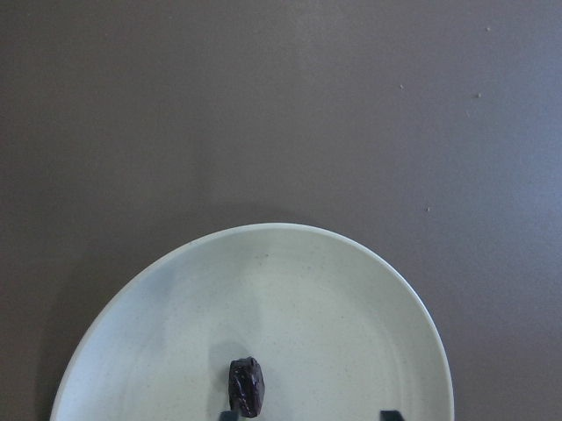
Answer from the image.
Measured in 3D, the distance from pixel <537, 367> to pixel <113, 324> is 27 centimeters.
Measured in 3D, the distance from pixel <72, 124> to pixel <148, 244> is 7 centimeters.
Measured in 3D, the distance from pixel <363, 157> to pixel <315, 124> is 4 centimeters.
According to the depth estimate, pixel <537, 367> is 27 centimeters from the camera.
